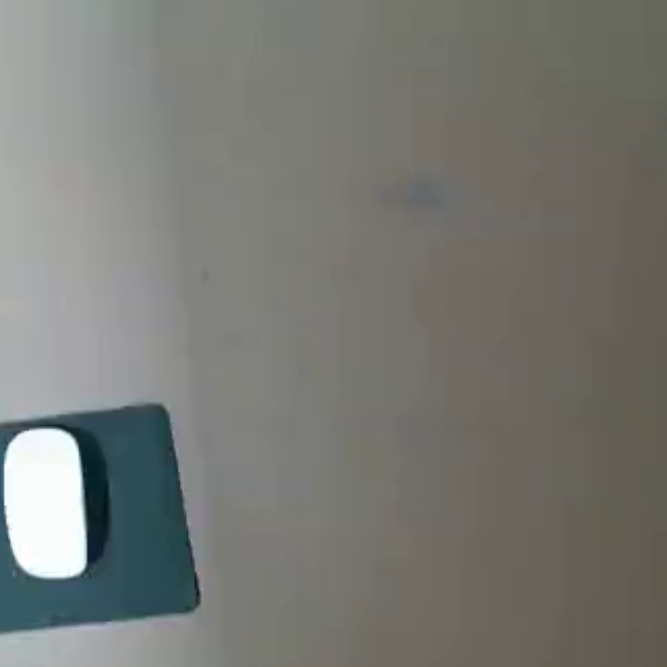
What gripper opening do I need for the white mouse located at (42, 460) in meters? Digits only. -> 0.060
